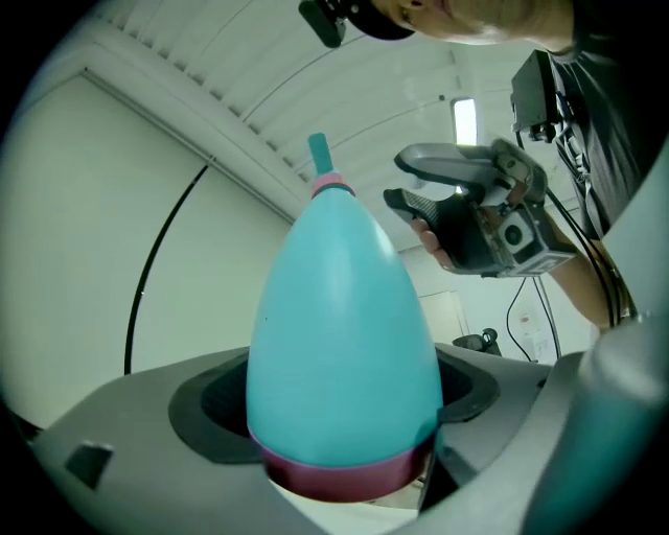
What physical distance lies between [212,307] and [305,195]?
60.03 inches

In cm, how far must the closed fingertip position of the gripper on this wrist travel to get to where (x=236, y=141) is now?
176.5

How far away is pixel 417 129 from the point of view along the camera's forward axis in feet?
3.877

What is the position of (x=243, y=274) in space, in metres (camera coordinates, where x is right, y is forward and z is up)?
(-0.772, 1.155, -0.050)

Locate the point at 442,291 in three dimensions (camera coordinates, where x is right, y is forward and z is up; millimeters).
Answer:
(1609, 2204, -359)

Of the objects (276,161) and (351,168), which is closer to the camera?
(276,161)

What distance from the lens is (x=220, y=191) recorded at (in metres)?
1.093

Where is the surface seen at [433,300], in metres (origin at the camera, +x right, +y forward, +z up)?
(1.345, 2.057, -0.466)

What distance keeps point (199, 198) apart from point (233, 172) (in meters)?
0.485

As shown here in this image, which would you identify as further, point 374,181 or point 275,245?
point 374,181

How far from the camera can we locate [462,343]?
103.7 cm

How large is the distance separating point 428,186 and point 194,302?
2.658 metres

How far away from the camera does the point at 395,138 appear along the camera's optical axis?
4.272 feet

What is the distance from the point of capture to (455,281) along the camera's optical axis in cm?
215.9

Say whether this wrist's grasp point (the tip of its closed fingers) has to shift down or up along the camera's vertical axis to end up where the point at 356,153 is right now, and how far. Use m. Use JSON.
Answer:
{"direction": "up", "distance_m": 1.288}

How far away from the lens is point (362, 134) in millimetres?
1285

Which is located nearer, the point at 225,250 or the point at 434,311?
the point at 225,250

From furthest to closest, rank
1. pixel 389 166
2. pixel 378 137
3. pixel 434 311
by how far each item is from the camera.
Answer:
1. pixel 434 311
2. pixel 389 166
3. pixel 378 137

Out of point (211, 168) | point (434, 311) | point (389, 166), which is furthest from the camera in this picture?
point (434, 311)

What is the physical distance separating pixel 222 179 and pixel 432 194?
2492mm

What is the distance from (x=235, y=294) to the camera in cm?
105.7

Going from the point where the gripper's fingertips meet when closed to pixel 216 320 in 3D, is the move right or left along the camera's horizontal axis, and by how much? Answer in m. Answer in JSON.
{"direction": "left", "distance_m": 0.827}

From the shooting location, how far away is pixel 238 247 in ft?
3.856

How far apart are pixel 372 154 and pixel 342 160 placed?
13.28 inches

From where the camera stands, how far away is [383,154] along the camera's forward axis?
1.471 metres

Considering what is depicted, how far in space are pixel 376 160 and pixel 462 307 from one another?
2.282 m

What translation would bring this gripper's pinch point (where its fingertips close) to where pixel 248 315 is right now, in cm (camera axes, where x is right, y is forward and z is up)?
(-71.1, 98.9, -31.1)
